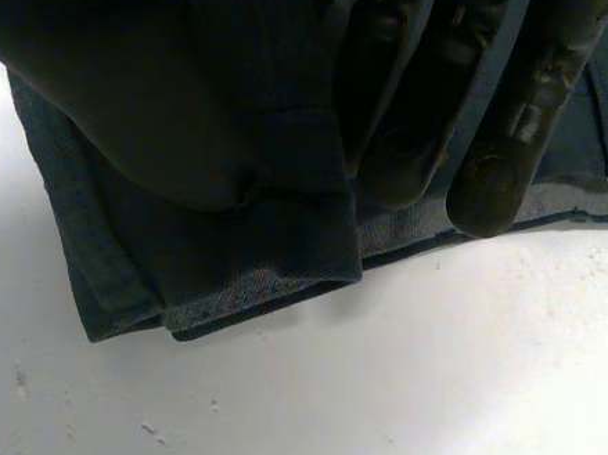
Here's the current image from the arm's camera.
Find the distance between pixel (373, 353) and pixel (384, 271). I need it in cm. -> They're about 2.6 centimetres apart.
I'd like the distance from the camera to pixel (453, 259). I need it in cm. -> It's about 18.6 centimetres away.
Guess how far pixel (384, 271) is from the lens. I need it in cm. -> Maybe 17.2 centimetres.
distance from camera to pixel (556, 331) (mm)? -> 197 millimetres or so.
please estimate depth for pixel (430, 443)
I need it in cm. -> Close to 16.1 centimetres.
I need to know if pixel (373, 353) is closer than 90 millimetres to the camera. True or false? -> False.
